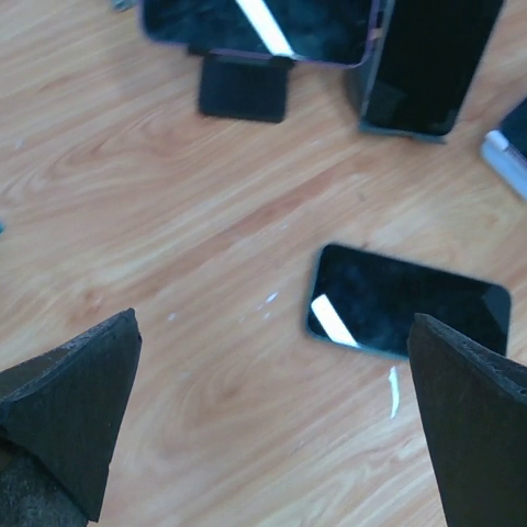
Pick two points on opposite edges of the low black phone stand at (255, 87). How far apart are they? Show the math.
Physical size ≈ 6.8 cm
Endpoints: (200, 82), (286, 91)
Size in pixels = √((286 − 200)² + (91 − 82)²) = 86 px
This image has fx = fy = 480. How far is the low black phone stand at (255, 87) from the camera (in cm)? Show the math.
Depth = focal length × physical size ÷ size in pixels = 480 × 6.8 ÷ 86 = 38.0 cm
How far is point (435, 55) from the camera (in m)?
0.321
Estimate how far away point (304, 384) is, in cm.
32.3
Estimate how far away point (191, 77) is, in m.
0.379
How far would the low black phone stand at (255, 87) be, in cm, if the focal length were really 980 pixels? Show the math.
Depth = focal length × physical size ÷ size in pixels = 980 × 6.8 ÷ 86 = 77.5 cm
